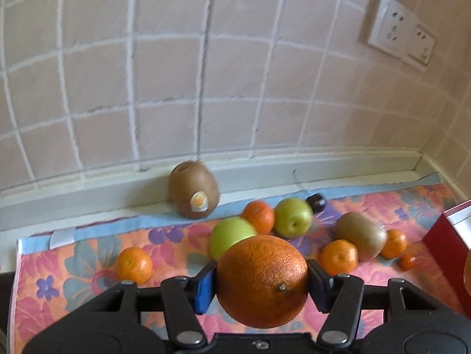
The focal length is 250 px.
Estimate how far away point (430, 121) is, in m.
0.450
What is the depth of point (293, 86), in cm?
28.5
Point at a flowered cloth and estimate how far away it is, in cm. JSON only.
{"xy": [54, 281], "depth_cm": 17.8}
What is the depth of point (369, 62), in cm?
29.3
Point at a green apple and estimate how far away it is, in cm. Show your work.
Location: (293, 212)
Edge pixels: (293, 237), (294, 198)
Span in pixels = sqrt((294 - 293)^2 + (237 - 198)^2) = 39 px
True span: about 4.6 cm
Distance from the camera = focal length * true span / span in pixels = 250 * 4.6 / 39 = 29.5 cm
